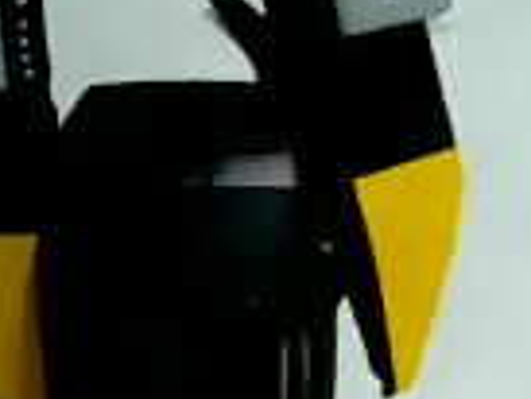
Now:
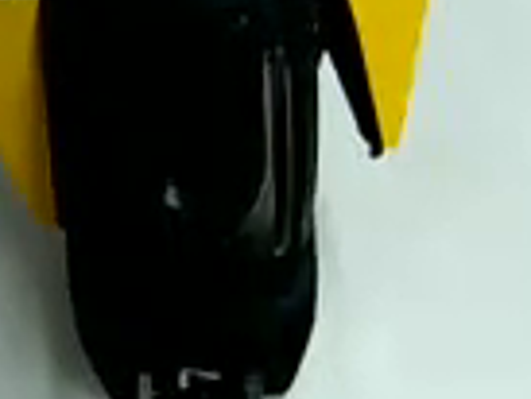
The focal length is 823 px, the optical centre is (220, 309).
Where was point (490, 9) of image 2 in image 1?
[496, 174]
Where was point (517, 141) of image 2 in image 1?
[521, 329]
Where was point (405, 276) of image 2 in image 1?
out of view
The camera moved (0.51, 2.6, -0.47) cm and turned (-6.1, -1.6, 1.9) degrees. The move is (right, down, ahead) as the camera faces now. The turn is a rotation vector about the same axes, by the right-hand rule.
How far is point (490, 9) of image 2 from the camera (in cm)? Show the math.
Same point in image 1: (496, 174)
Lens distortion: too large to triangulate
Depth: about 25.0 cm
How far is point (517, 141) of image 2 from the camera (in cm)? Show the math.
Same point in image 1: (521, 329)
Lens distortion: too large to triangulate
Depth: about 21.0 cm
